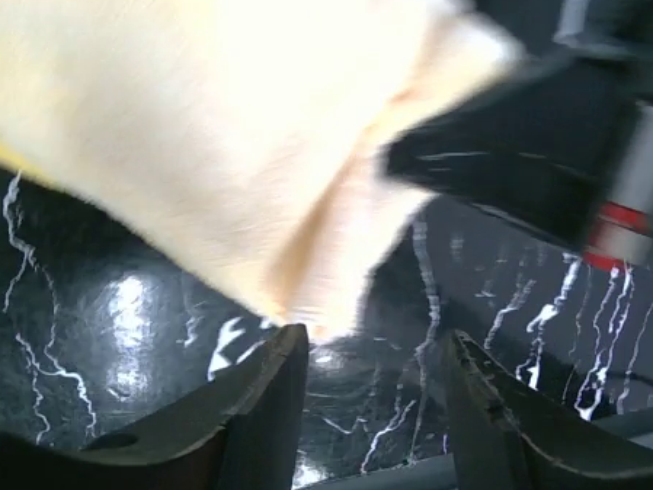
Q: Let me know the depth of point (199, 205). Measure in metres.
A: 0.168 m.
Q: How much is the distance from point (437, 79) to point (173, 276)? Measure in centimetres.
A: 11.7 cm.
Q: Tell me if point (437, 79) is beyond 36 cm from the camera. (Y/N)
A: N.
